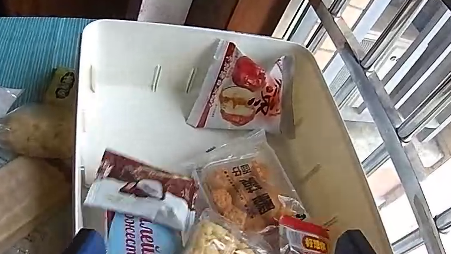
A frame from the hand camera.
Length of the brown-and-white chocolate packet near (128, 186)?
Probably 0.079 meters.

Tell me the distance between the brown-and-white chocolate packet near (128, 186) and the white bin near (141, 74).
Somewhere around 0.150 meters.

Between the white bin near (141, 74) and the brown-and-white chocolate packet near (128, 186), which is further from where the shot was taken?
I'd go with the white bin.

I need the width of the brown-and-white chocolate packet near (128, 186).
That'd be about 0.040 meters.

